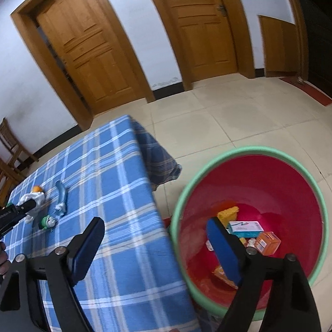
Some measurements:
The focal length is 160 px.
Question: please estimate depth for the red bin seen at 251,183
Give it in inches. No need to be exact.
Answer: 11 in

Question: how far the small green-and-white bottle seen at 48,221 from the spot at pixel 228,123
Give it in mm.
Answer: 1206 mm

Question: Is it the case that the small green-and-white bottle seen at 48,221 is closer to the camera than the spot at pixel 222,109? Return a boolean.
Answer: True

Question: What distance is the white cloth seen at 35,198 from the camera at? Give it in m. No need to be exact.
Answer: 0.23 m

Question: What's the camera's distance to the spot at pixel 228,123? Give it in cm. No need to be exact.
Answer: 111 cm

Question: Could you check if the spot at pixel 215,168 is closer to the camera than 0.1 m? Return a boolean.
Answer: False

